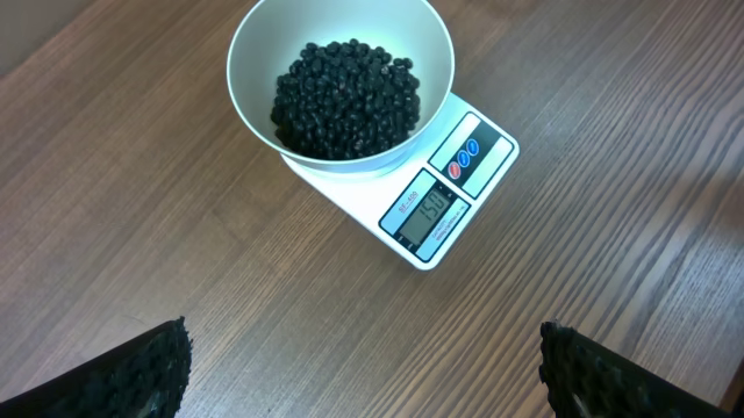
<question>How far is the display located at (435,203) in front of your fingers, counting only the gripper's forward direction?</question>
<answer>23.2 cm.</answer>
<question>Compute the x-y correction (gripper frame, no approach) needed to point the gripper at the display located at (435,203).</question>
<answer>Right 5.5 cm and down 7.0 cm.</answer>
